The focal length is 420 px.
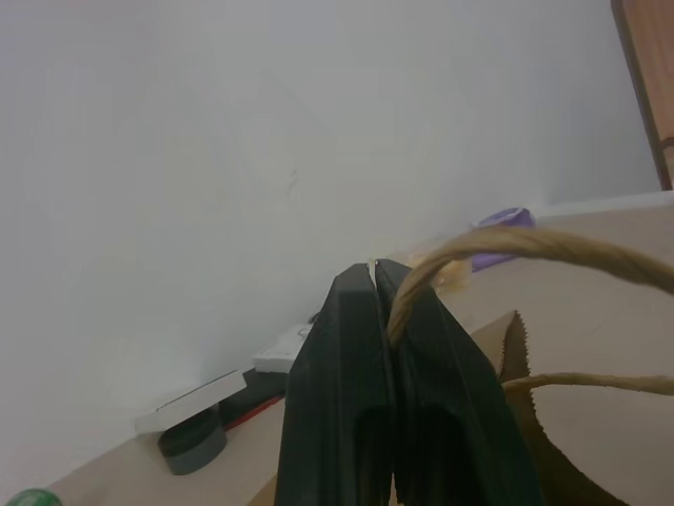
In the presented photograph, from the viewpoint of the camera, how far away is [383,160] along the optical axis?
80.7 cm

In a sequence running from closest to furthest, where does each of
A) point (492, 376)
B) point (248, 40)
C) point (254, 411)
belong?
point (492, 376)
point (254, 411)
point (248, 40)

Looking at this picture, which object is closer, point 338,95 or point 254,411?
point 254,411

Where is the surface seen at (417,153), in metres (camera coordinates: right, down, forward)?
(0.162, -0.203, 0.832)

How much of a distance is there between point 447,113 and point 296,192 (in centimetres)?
36.9

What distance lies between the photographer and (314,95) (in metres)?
0.77

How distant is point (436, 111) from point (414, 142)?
89mm

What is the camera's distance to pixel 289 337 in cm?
63.4

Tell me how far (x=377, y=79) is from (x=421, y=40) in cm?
13.8

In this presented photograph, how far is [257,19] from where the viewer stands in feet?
2.47

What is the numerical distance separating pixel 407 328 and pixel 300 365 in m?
0.02

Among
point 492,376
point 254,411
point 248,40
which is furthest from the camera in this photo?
point 248,40

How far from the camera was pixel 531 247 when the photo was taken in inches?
2.67

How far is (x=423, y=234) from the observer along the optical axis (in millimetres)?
833

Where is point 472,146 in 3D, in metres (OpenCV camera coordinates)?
(0.289, -0.231, 0.880)

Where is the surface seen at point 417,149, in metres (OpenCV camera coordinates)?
(0.162, -0.211, 0.832)

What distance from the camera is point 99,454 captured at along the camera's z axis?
1.944 ft

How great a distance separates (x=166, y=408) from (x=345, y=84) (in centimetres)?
63.0

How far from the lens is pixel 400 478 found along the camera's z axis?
64 millimetres

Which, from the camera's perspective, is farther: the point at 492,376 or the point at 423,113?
the point at 423,113

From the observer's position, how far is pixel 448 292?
0.66 meters

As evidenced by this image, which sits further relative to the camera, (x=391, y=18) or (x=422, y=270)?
(x=391, y=18)

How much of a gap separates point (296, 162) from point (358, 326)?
0.72 m
